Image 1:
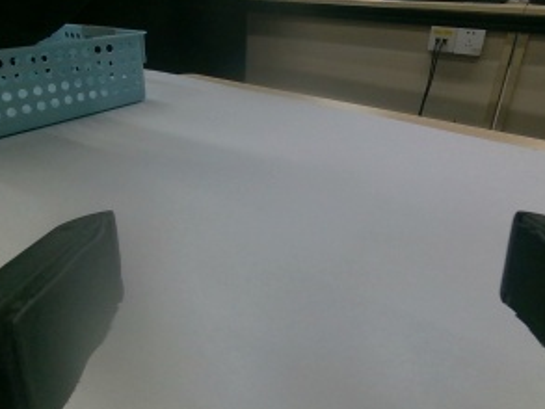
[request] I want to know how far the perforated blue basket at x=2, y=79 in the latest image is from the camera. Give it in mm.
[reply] 384
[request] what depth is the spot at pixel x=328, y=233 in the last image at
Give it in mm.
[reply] 260
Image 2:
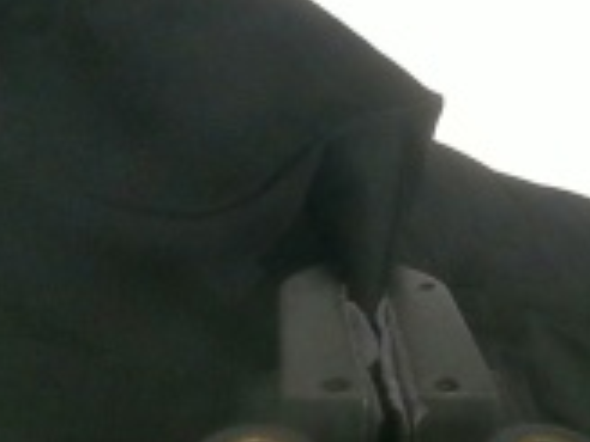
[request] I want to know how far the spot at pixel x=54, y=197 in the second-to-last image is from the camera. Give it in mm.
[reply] 298
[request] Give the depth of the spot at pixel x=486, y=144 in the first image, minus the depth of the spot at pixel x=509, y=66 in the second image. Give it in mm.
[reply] 90
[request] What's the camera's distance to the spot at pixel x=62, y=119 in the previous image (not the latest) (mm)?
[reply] 443
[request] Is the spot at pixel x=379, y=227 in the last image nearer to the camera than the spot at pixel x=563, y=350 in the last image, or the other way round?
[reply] spot at pixel x=379, y=227 in the last image
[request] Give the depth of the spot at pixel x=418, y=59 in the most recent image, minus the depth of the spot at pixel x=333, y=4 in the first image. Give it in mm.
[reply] -1201
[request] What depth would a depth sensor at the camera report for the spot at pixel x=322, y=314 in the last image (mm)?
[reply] 101
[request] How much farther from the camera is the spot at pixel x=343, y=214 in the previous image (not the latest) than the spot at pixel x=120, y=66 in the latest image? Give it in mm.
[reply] 100
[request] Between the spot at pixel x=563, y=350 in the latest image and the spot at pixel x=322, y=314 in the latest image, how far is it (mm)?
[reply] 138
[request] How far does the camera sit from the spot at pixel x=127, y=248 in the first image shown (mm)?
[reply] 245
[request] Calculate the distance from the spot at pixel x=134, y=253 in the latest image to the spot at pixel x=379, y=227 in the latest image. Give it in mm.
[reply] 64
